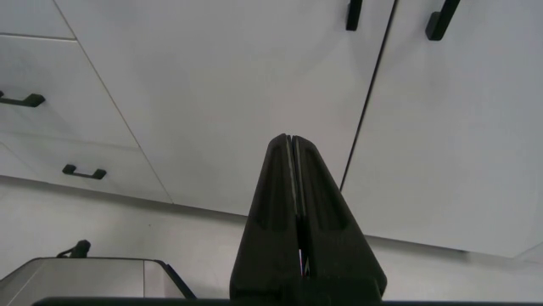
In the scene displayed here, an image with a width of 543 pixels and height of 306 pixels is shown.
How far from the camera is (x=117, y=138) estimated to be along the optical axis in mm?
518

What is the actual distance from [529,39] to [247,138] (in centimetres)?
36.4

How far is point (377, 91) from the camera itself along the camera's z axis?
0.357 meters

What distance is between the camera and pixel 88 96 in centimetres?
44.4

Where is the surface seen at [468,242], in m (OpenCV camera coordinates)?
(0.411, 0.186, 0.576)

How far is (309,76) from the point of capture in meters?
0.356

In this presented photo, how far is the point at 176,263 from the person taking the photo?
2.265 ft

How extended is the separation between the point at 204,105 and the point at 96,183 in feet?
1.455

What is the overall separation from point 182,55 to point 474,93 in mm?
367

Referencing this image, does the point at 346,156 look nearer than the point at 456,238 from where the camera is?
Yes

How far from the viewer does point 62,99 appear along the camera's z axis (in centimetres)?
46.0

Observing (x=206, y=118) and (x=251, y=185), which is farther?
(x=251, y=185)

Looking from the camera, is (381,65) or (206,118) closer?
(381,65)

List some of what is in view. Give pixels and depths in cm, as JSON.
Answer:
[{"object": "cabinet doors", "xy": [212, 93], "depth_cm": 39.9}]

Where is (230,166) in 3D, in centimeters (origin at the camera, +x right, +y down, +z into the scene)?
(-7.8, 2.5, 52.7)

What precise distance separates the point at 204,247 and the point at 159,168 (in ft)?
0.847

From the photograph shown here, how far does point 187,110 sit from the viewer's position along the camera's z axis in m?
0.432

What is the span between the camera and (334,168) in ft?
1.598
